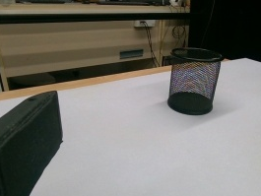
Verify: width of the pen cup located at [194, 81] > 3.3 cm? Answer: Yes.
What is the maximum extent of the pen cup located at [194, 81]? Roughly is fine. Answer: around 0.13 m
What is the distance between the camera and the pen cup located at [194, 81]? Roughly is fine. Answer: Around 0.35 m.
